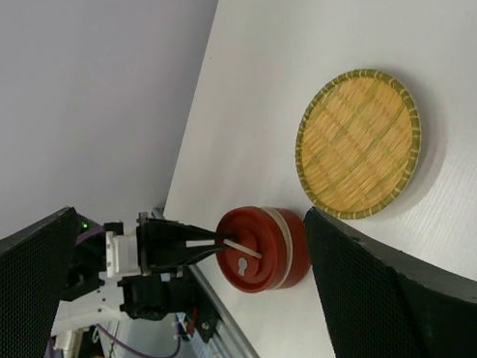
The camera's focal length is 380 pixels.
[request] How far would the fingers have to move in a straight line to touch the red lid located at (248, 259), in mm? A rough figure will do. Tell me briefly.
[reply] About 388 mm straight-line.
